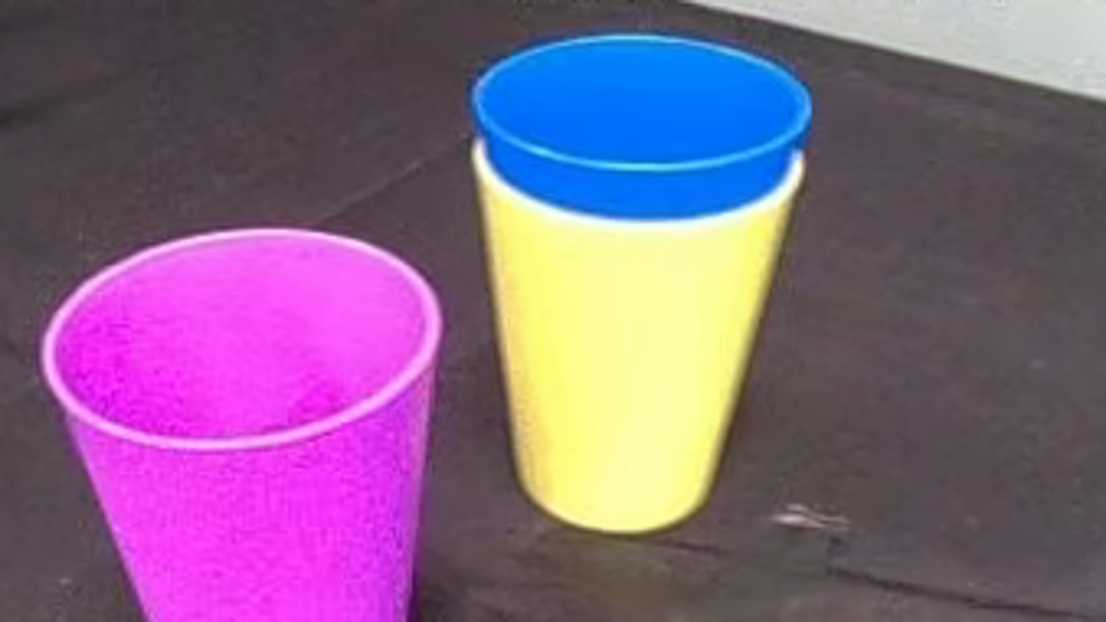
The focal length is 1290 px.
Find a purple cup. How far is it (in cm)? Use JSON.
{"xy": [243, 378], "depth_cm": 25.1}
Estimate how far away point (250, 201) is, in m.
0.42
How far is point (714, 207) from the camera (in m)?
0.23
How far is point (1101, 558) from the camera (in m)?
0.27
